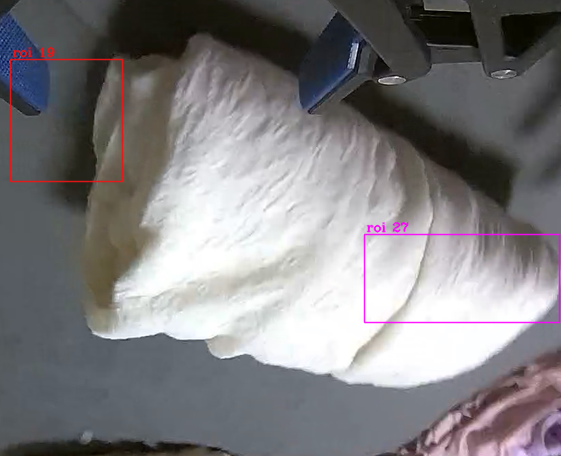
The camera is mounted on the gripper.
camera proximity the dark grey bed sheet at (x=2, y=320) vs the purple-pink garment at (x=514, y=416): the dark grey bed sheet
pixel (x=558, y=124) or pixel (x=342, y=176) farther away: pixel (x=558, y=124)
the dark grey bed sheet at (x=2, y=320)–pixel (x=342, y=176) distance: 37.0 centimetres
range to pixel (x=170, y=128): 17.5 centimetres
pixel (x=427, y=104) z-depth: 25.5 centimetres
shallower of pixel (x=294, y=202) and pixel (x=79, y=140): pixel (x=294, y=202)
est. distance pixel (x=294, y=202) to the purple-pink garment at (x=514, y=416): 52.0 centimetres
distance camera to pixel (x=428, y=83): 24.4 centimetres
